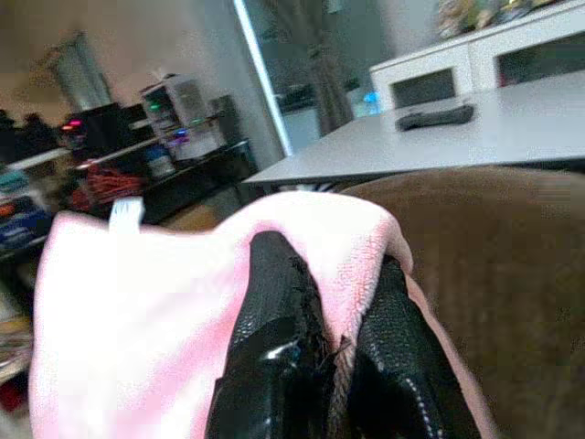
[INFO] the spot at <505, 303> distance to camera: 47 centimetres
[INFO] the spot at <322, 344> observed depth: 6 centimetres
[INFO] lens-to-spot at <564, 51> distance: 97 centimetres
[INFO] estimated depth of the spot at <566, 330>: 41 centimetres
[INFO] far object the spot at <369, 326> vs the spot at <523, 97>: the spot at <523, 97>
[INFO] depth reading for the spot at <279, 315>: 6 centimetres
